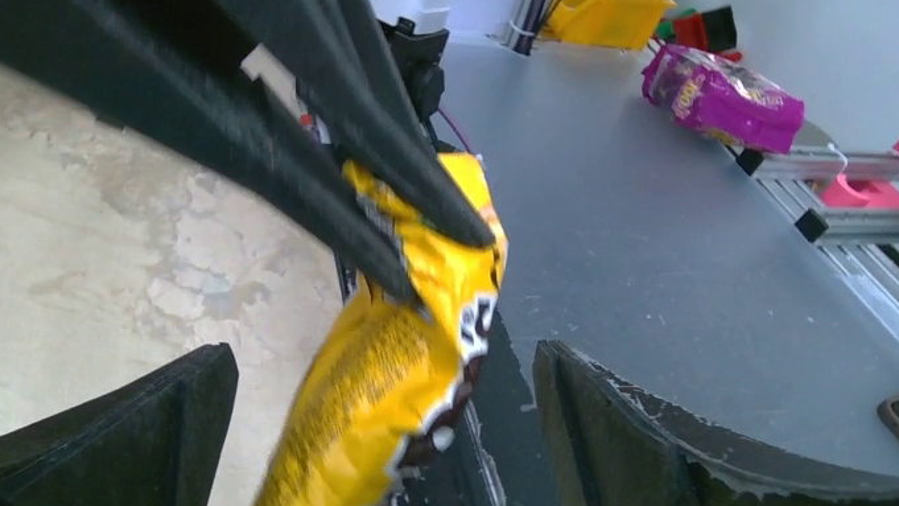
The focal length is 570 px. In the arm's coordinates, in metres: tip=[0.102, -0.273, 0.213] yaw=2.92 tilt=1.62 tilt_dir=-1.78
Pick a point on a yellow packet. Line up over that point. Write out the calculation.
Yellow packet: pixel (384, 390)
Where the gripper would land: (385, 356)
Offset right in the picture ≈ -0.004 m
Offset up in the picture ≈ -0.024 m
Picture right, in the arm's axes = (cos(yaw), sin(yaw)) = (cos(2.92), sin(2.92)) = (-0.976, 0.220)
Picture up, in the arm's axes = (-sin(yaw), cos(yaw)) = (-0.220, -0.976)
Move = offset right × picture right + offset up × picture up = -0.004 × (-0.976, 0.220) + (-0.024) × (-0.220, -0.976) = (0.009, 0.023) m
New position = tip + move = (0.102, -0.273) + (0.009, 0.023) = (0.111, -0.250) m
Distance to move = √(0.009² + 0.023²) = 0.025 m
Lined up to begin with (within 0.02 m)? 0.025 ≥ 0.02, so no
